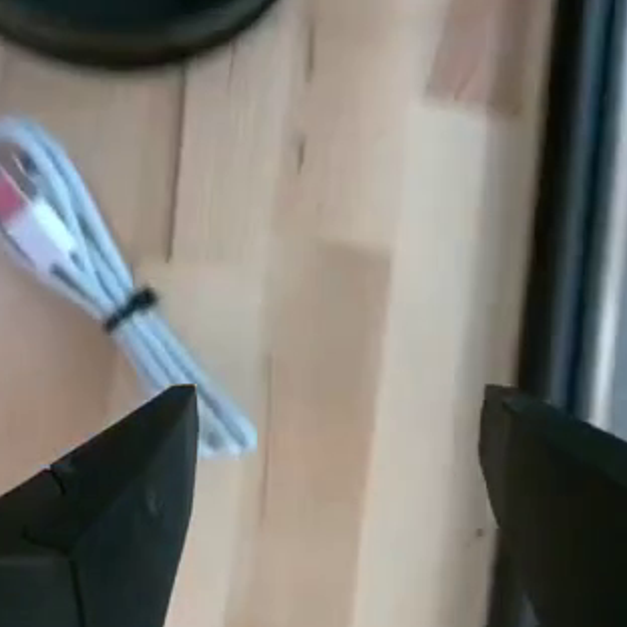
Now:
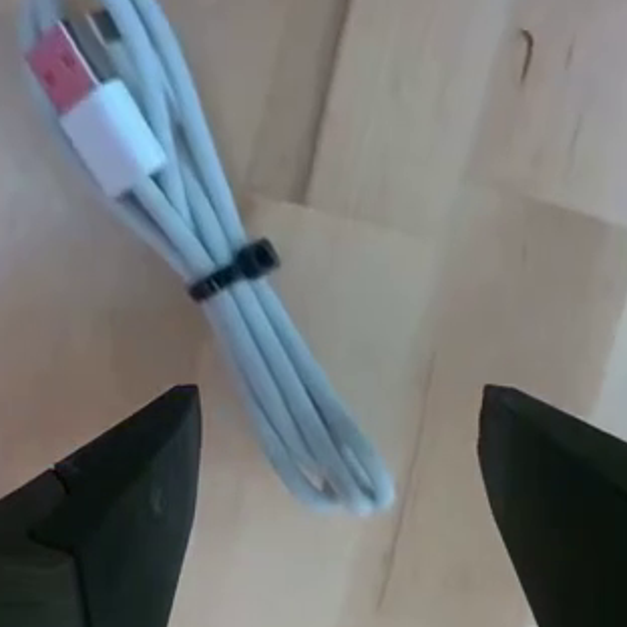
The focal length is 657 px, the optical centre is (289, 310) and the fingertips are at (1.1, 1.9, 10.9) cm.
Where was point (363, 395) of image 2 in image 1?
[226, 380]
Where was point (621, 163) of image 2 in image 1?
[371, 209]
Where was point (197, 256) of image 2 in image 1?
[106, 303]
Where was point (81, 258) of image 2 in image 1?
[22, 316]
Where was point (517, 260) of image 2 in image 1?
[316, 279]
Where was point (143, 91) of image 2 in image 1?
[57, 201]
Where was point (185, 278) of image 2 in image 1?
[99, 319]
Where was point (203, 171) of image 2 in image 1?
[101, 245]
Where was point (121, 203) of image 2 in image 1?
[49, 275]
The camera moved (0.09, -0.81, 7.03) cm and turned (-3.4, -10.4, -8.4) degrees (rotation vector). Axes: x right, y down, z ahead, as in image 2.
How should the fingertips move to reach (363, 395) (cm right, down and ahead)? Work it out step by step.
In image 1: (226, 380)
Lens distortion: small
Without the rotation = (226, 380) rotated by (3.4, 10.4, 8.4) degrees = (339, 340)
Parallax in y = 340 - 395 = -55 px
Pixels from centre = 340 - 310 = 30 px
Depth = (focal length * move down - pixels from centre * move ahead) / parallax = (657 * (-0.81) - 30 * 7.03) / (-55) = (-532.17 - 210.9) / (-55) = -743.07 / (-55) = 13.5 cm
Right of the camera = (x - centre x) * depth / focal length = (363 - 289) * 13.5 / 657 = 1.5 cm
Down from the camera = (y - centre y) * depth / focal length = (395 - 310) * 13.5 / 657 = 1.7 cm
From the fingertips = (right, down, depth) - fingertips = (1.5, 1.7, 13.5) - (1.1, 1.9, 10.9) = (0.4, -0.2, 2.6) cm
If I closed now, would that point be between the fingertips? no
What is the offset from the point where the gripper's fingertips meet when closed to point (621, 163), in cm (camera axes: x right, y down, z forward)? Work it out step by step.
In image 1: (371, 209)
Lens distortion: small
Without the rotation = (371, 209) rotated by (3.4, 10.4, 8.4) degrees = (515, 186)
Parallax in x = 515 - 621 = -106 px
Pixels from centre = 515 - 289 = 226 px
Depth = (focal length * move right - pixels from centre * move ahead) / parallax = (657 * 0.09 - 226 * 7.03) / (-106) = (59.13 - 1588.78) / (-106) = -1529.65 / (-106) = 14.4 cm
Right of the camera = (x - centre x) * depth / focal length = (621 - 289) * 14.4 / 657 = 7.3 cm
Down from the camera = (y - centre y) * depth / focal length = (163 - 310) * 14.4 / 657 = -3.2 cm
From the fingertips = (right, down, depth) - fingertips = (7.3, -3.2, 14.4) - (1.1, 1.9, 10.9) = (6.2, -5.1, 3.5) cm
If I closed now, would that point be between the fingertips? no
